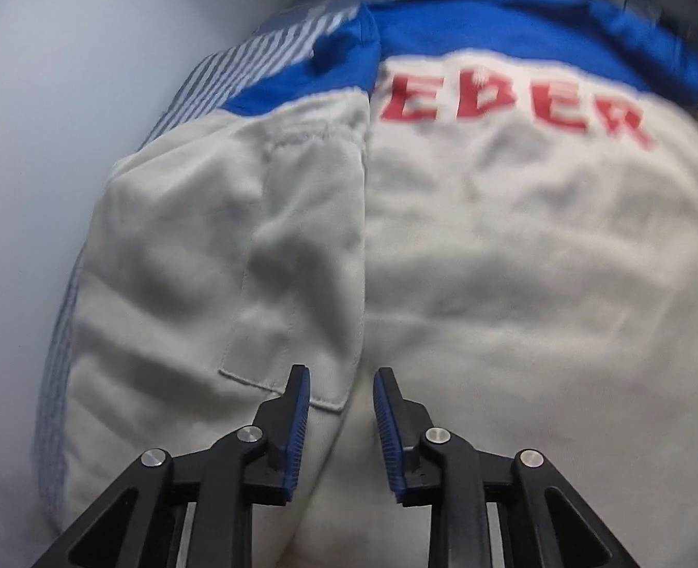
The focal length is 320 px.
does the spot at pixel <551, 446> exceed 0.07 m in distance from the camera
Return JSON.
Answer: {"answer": true}
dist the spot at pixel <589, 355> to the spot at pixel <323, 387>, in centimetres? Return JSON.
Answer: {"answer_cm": 11.7}
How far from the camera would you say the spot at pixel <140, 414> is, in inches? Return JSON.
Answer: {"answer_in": 5.6}
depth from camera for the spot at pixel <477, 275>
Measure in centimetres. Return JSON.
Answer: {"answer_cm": 14.1}
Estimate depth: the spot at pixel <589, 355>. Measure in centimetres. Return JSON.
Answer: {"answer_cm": 10.6}
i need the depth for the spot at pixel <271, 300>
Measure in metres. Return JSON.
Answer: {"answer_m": 0.154}
